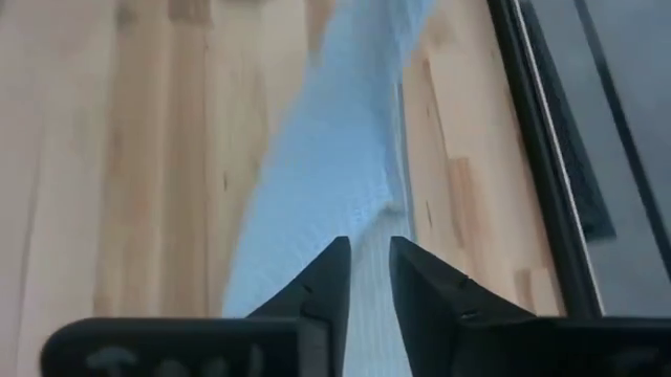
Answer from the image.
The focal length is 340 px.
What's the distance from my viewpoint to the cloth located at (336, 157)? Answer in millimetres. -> Around 300 millimetres.
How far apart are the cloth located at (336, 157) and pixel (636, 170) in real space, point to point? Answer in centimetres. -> Around 183.3 centimetres.
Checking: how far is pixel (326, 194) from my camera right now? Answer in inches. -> Around 11.3 inches.
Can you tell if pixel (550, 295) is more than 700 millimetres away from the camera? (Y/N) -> N.
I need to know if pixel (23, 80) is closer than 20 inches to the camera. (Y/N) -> Y.
